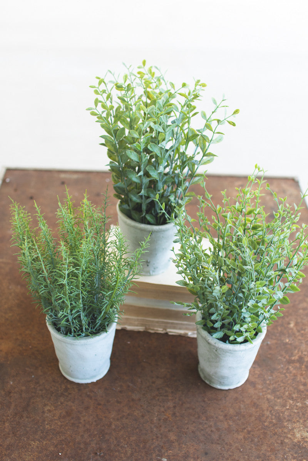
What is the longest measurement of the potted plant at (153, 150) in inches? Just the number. 11
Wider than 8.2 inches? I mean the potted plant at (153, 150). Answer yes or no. no
